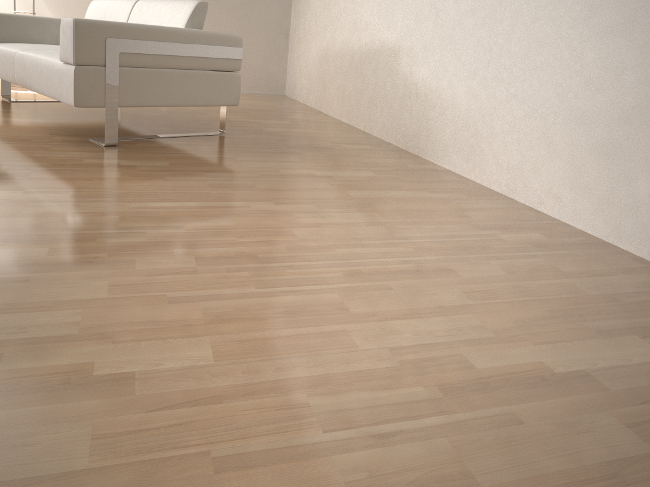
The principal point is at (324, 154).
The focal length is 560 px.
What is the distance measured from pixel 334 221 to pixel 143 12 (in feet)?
7.09

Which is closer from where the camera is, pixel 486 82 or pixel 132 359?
pixel 132 359

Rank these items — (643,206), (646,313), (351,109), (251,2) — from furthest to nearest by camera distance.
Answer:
1. (251,2)
2. (351,109)
3. (643,206)
4. (646,313)

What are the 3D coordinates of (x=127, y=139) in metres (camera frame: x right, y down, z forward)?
(-1.00, -0.08, 2.82)

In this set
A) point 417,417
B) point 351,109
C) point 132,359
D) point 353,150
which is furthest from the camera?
point 351,109

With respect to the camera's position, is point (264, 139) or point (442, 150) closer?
point (442, 150)

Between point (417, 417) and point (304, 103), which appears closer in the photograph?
point (417, 417)

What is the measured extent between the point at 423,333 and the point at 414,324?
0.03 meters

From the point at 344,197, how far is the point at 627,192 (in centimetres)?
96

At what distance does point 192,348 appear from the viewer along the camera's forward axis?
101 centimetres

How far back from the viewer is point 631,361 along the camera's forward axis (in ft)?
3.62

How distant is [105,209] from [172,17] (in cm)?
164

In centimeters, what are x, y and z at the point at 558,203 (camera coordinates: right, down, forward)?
(87, 18, 208)

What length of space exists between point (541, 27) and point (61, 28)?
207 centimetres

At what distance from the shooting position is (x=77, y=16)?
202 inches

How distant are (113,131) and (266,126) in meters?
1.21

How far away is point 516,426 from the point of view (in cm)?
87

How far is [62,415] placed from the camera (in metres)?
0.81

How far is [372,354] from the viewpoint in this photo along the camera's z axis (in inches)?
41.0

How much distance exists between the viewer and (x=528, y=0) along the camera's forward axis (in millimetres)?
2259

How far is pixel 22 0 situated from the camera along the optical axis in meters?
4.97

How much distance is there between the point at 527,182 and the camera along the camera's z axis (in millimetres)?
2243

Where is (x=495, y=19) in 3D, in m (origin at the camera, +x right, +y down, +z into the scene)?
(0.76, -0.60, 2.47)
